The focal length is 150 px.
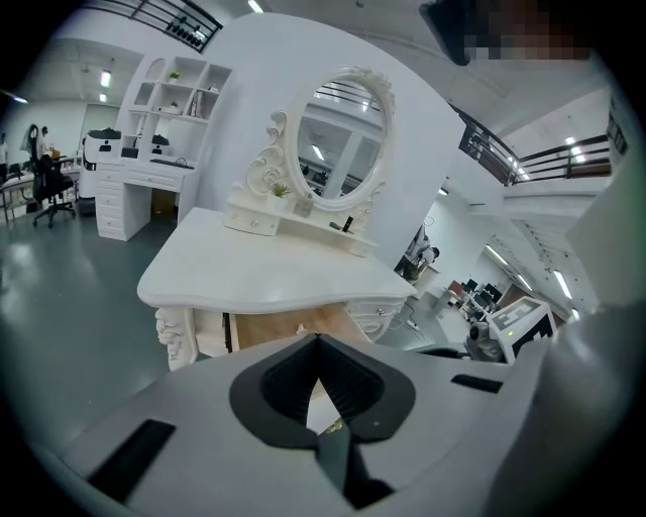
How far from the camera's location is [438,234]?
3187 millimetres

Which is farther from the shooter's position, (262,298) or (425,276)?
(425,276)

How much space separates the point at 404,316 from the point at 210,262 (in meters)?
2.504

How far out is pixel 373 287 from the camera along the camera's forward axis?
52.3cm

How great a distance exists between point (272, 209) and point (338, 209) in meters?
0.348

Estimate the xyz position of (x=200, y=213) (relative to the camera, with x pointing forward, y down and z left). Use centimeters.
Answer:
(43.4, -15.6, 41.7)

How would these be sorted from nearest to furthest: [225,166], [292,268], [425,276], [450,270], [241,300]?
[241,300] < [292,268] < [225,166] < [425,276] < [450,270]

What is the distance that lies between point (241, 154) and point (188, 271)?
151.2 cm

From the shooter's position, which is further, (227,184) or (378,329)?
(227,184)

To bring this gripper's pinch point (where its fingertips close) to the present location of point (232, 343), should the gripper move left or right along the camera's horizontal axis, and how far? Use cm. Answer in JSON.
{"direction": "left", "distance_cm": 16.6}

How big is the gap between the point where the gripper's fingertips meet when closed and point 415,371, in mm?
68

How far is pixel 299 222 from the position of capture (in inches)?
21.38

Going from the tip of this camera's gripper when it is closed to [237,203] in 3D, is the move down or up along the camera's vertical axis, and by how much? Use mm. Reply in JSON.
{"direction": "up", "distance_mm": 216}

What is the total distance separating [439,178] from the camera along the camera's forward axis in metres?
0.864

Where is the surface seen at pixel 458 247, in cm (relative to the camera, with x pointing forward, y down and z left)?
(310.3, -27.7, -351.2)

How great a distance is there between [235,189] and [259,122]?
1.225 meters

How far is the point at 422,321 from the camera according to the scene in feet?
7.197

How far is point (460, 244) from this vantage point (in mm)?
3069

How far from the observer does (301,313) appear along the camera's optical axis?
0.452 m

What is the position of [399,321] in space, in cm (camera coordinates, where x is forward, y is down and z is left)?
(189.7, 87.8, -108.7)

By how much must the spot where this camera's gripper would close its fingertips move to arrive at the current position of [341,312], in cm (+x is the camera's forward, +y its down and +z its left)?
(33.6, 11.1, -5.4)

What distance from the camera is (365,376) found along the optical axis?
0.189 feet

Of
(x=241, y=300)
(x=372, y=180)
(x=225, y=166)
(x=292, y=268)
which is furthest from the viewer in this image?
(x=225, y=166)

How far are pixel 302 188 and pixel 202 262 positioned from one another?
44.0 cm

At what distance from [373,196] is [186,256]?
2.720 feet

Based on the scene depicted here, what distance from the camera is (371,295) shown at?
18.64 inches

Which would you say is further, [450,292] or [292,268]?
[450,292]
